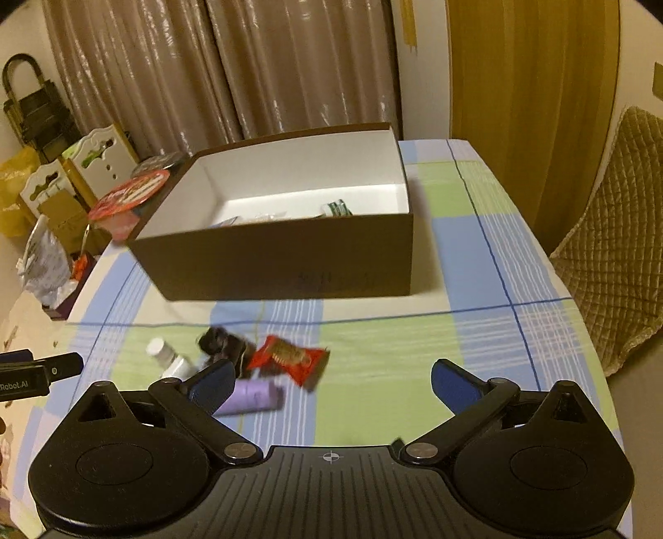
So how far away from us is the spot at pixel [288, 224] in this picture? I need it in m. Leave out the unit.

0.283

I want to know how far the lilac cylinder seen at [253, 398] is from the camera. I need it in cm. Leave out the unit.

26.8

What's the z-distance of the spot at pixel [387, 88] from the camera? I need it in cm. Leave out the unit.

120.3

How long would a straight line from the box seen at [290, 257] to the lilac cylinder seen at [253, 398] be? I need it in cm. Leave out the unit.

14.6

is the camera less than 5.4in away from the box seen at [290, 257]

Nope

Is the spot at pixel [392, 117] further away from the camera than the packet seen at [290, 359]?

Yep

